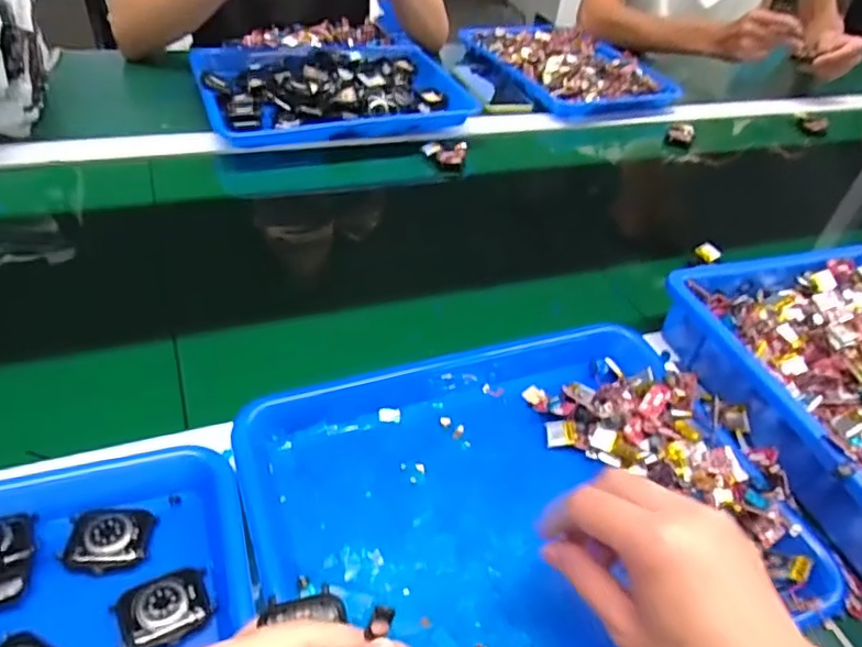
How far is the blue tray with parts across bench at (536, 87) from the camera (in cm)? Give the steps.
Edges: (459, 31), (681, 97)
Real size ≈ 36.3 cm
Size in the image = sqrt((681 - 459)^2 + (97 - 31)^2) = 232 px
Focal length ≈ 620 px
Distance from the camera = focal length * real size / size in the image = 620 * 36.3 / 232 = 97.0 cm
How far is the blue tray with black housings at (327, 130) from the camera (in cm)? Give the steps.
Edges: (202, 101), (470, 92)
Real size ≈ 34.9 cm
Size in the image = sqrt((470 - 202)^2 + (101 - 92)^2) = 268 px
Distance from the camera = focal length * real size / size in the image = 620 * 34.9 / 268 = 80.7 cm
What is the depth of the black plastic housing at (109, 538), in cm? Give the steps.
Edges: (66, 542), (150, 542)
Real size ≈ 4.8 cm
Size in the image = 150 - 66 = 84 px
Distance from the camera = focal length * real size / size in the image = 620 * 4.8 / 84 = 35.4 cm
